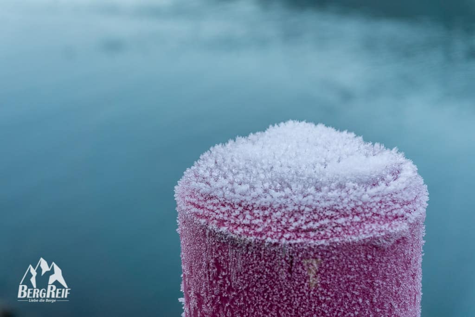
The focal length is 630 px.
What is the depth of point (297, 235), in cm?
25.3
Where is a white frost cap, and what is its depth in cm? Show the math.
Location: (302, 183)
Opposite edges: (179, 183), (426, 187)
Size in pixels = sqrt((426 - 179)^2 + (187 - 183)^2) = 247 px
Physical size: about 10.5 cm
Depth = focal length * physical size / size in pixels = 630 * 10.5 / 247 = 26.8 cm
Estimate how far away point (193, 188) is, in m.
0.280
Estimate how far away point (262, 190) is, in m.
0.259
